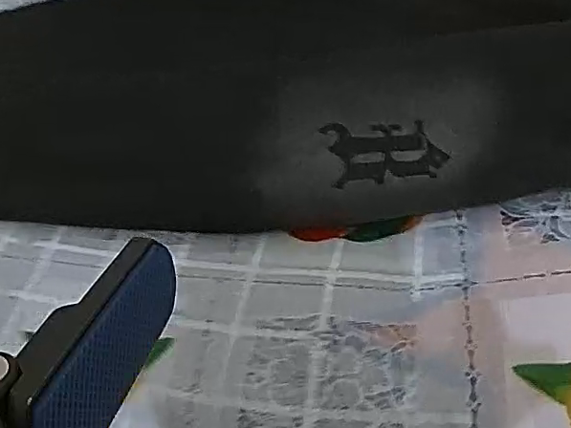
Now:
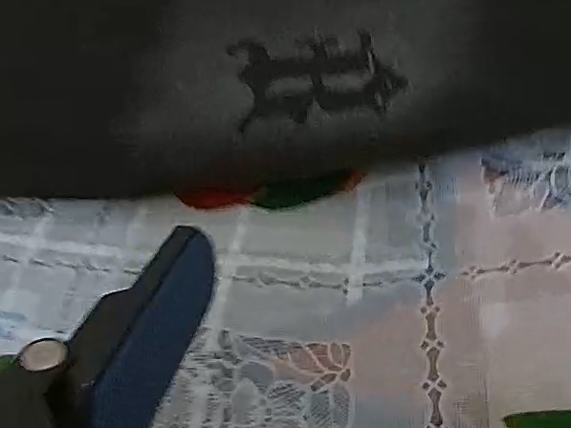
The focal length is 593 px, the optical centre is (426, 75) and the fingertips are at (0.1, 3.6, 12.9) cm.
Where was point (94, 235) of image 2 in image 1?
[227, 257]
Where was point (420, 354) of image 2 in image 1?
[461, 329]
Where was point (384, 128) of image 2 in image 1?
[437, 189]
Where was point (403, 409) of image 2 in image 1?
[451, 361]
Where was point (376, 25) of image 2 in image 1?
[427, 114]
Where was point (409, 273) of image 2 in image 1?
[452, 282]
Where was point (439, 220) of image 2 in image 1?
[471, 249]
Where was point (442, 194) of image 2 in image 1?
[473, 232]
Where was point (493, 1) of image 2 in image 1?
[510, 99]
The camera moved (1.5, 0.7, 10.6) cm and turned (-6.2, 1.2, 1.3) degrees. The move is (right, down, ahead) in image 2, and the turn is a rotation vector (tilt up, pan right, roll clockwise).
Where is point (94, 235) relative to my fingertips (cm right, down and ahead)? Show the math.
In image 1: (227, 257)
Lens distortion: too large to triangulate
Depth ≈ 19.0 cm
Right of the camera ≈ -12.4 cm
Down from the camera ≈ 6.0 cm
From the fingertips = (right, down, depth) - fingertips = (-12.4, 6.0, 19.0) - (0.1, 3.6, 12.9) = (-12.5, 2.4, 6.1) cm
If I closed now, would that point be between the fingertips? no
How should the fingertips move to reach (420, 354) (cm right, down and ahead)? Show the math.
In image 1: (461, 329)
Lens distortion: significant, but it mostly cancels in the depth
Corrected for the turn = (461, 329) rotated by (6.2, -1.2, -1.3) degrees = (452, 255)
Shift in y = 255 - 354 = -99 px
Pixels from centre = 255 - 75 = 180 px
Depth = (focal length · move down - pixels from centre · move ahead) / shift = (593 · 0.7 - 180 · 10.6) / (-99) = (415.1 - 1908) / (-99) = -1492.9 / (-99) = 15.1 cm
Right of the camera ≈ -0.2 cm
Down from the camera ≈ 7.7 cm
From the fingertips = (right, down, depth) - fingertips = (-0.2, 7.7, 15.1) - (0.1, 3.6, 12.9) = (-0.3, 4.1, 2.2) cm
If I closed now, would that point be between the fingertips? no
